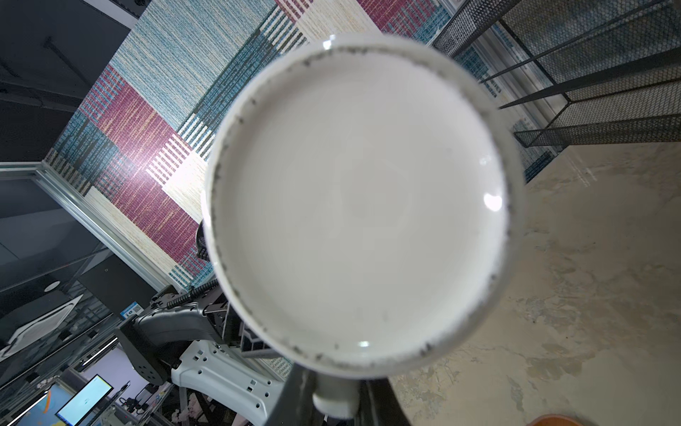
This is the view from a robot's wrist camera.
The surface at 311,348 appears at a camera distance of 2.4 inches.
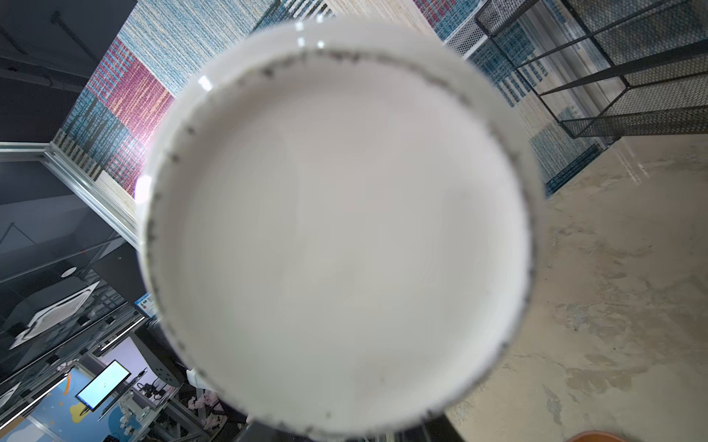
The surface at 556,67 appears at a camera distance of 21.7 inches.
